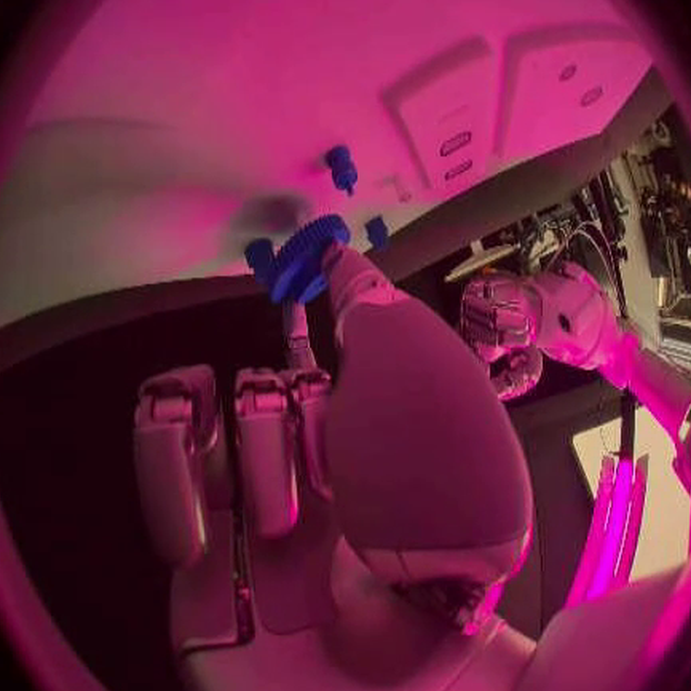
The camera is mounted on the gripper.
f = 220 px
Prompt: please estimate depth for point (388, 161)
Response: 12.0 centimetres

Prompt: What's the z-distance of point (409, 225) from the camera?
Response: 25.2 centimetres

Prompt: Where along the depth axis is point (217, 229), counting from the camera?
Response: 11.0 centimetres

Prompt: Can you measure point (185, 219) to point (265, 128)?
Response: 5.8 centimetres

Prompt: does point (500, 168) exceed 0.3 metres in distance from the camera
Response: no

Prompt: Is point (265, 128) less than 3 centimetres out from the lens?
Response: no

